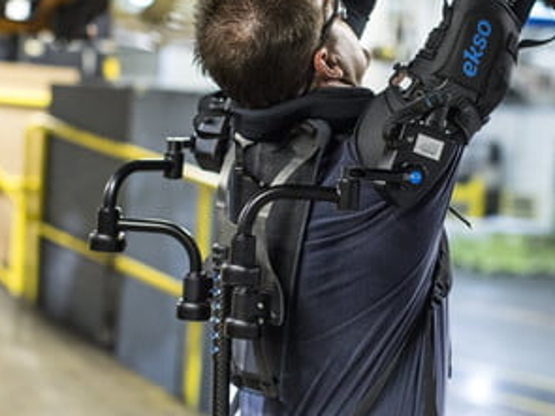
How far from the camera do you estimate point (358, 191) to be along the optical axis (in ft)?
7.09

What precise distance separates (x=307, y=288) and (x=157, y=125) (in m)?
6.11

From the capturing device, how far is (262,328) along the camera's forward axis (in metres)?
2.29

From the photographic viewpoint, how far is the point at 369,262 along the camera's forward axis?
2323 millimetres

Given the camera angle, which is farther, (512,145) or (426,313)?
(512,145)

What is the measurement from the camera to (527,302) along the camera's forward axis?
15.6m

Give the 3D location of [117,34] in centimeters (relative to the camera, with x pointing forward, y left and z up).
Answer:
(1417, 166, 180)

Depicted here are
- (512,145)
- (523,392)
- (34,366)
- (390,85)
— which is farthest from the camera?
(512,145)

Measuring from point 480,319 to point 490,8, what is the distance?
11892 mm

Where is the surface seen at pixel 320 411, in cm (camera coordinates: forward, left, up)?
(237, -8, -35)

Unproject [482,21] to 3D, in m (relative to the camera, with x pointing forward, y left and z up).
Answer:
(2.20, -0.34, 0.31)

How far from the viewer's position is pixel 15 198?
36.5 ft

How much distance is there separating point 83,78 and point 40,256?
3.20 meters

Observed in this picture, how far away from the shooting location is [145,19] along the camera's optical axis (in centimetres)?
997

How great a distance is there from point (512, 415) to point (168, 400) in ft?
7.89

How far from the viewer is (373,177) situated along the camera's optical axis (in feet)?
7.09

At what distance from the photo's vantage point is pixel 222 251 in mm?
2465

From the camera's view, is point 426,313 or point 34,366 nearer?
point 426,313

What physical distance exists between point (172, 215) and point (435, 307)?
230 inches

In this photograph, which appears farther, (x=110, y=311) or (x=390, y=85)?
(x=110, y=311)

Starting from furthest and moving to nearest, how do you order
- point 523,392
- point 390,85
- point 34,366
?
point 523,392 > point 34,366 > point 390,85

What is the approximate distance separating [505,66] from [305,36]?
35cm

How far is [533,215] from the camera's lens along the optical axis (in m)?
24.9
